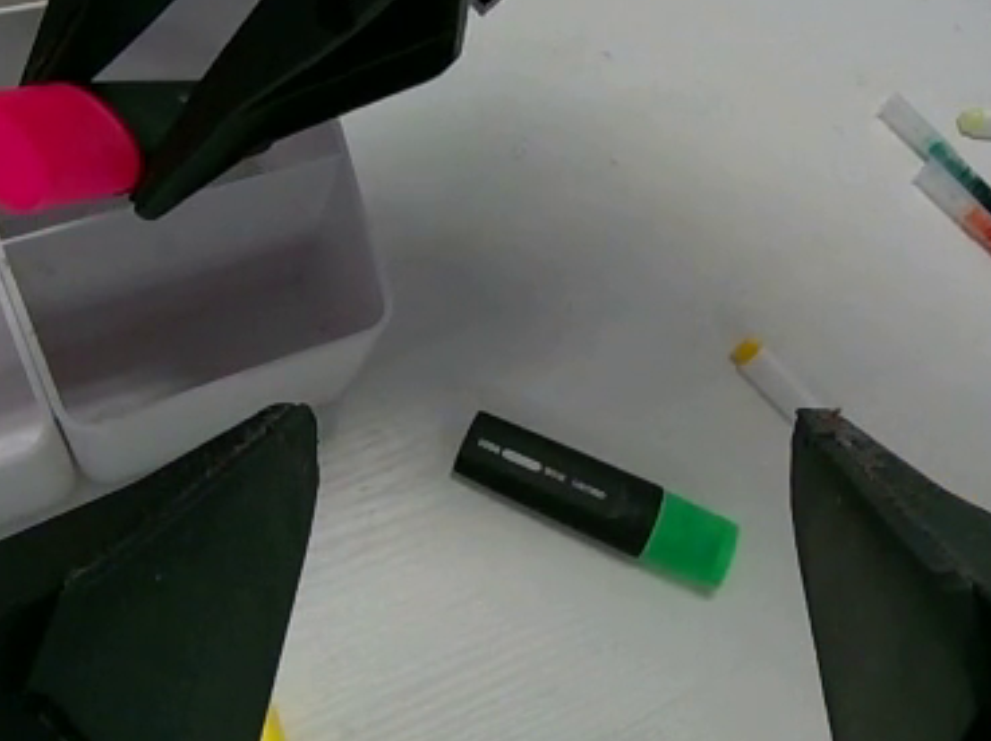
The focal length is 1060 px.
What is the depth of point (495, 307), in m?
0.401
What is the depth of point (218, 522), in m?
0.111
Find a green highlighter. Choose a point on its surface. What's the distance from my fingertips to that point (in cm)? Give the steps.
Where the fingertips would meet: at (548, 430), depth ≈ 14.9 cm
Green highlighter: at (557, 481), depth ≈ 36.8 cm
Ahead = object depth - fingertip depth = 36.8 - 14.9 = 21.9 cm
Right of the fingertips ≈ -0.5 cm
Down from the fingertips ≈ 4.3 cm
Straight-line distance = √(ahead² + right² + down²) = √(21.9² + (-0.5)² + 4.3²) = 22.3 cm
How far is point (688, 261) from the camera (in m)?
0.435
